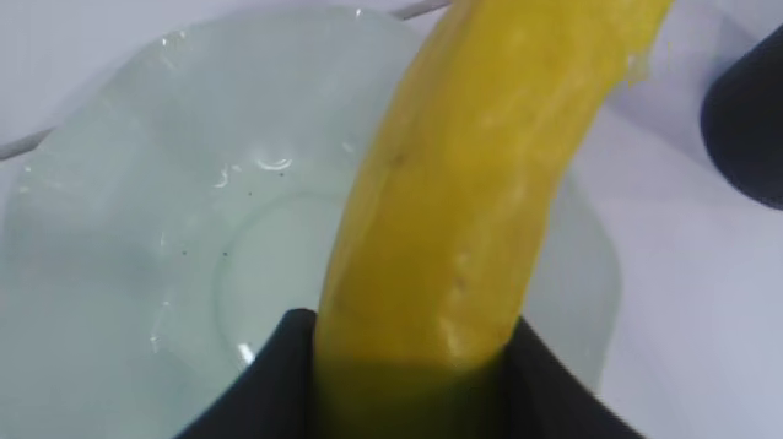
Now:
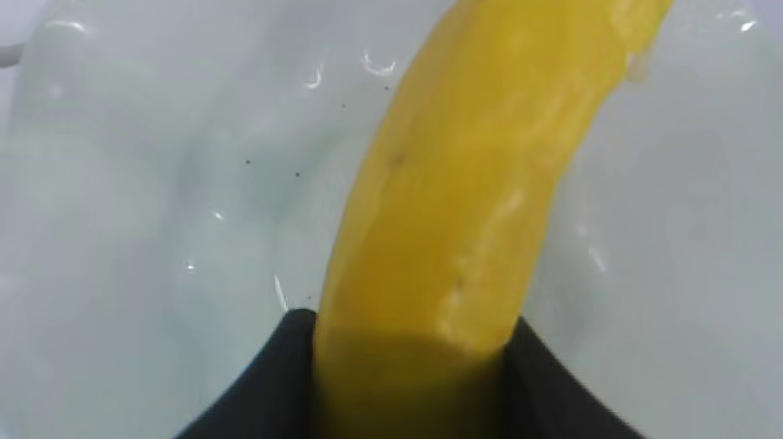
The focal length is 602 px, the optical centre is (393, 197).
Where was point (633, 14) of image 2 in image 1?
moved
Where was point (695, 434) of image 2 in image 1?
hidden
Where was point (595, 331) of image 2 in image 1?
hidden
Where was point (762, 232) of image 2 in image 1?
[597, 241]
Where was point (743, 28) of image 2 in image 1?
hidden
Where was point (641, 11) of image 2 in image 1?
moved
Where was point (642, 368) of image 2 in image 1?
hidden
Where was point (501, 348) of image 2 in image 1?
on the gripper
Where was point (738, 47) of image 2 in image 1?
hidden
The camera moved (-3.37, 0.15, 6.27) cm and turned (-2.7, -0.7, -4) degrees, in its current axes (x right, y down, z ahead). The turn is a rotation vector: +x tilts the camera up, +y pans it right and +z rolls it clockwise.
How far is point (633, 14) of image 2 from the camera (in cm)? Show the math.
Same point in image 1: it moved, so can't triangulate
Depth by eye: about 10.0 cm
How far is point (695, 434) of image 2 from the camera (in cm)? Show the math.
Same point in image 1: hidden, so can't triangulate
Depth by eye: about 19.5 cm
